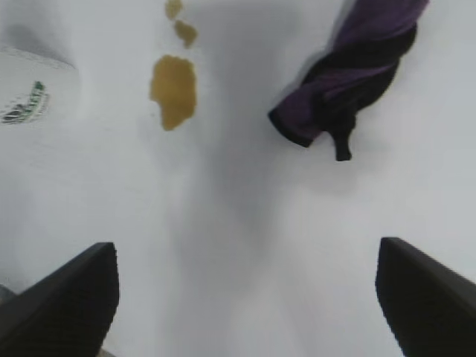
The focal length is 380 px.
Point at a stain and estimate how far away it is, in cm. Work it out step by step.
Position in the image: (174, 82)
Edge pixels: (172, 55), (174, 128)
Apparent size = √((174 - 172)² + (128 - 55)²) = 73 px
Physical size ≈ 6.2 cm
Depth = focal length · physical size / apparent size = 380 · 6.2 / 73 = 32.3 cm
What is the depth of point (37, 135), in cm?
40.1
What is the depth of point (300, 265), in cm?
28.4
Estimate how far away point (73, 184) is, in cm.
38.2
